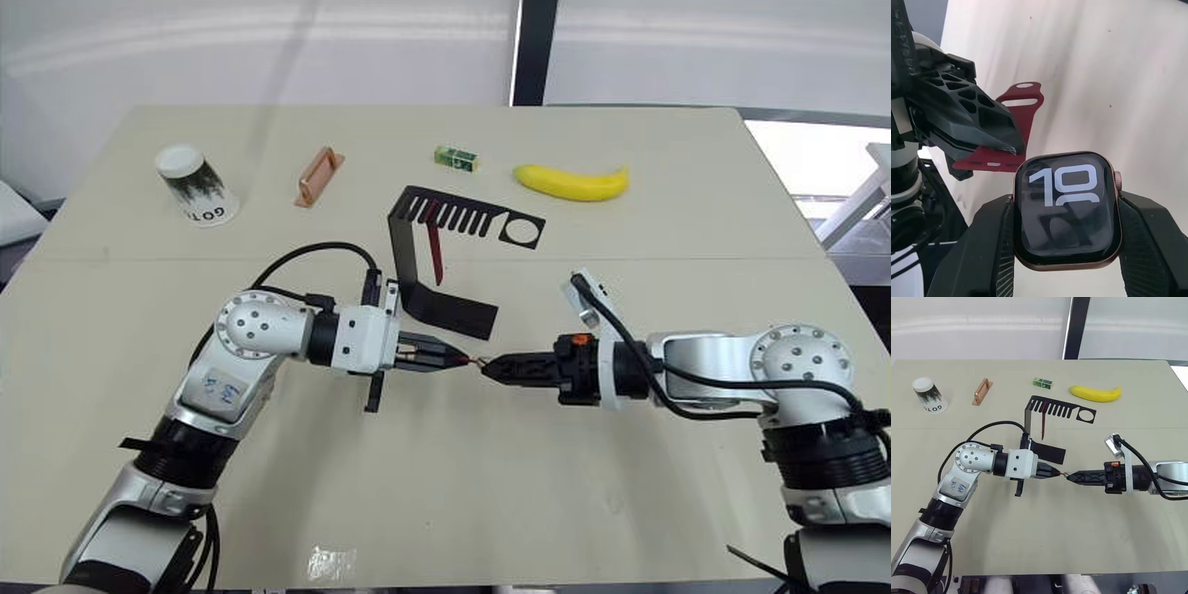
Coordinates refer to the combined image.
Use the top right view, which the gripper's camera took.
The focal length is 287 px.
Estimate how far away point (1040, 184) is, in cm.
9.4
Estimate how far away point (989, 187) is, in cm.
34.2
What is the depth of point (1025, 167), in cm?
9.9
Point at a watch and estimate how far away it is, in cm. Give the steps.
Location: (1067, 209)
Edge pixels: (1062, 153), (1069, 270)
Size in pixels = √((1069 − 1062)² + (270 − 153)²) = 117 px
Actual size ≈ 3.8 cm
Distance from the camera = focal length × actual size / size in pixels = 287 × 3.8 / 117 = 9.3 cm
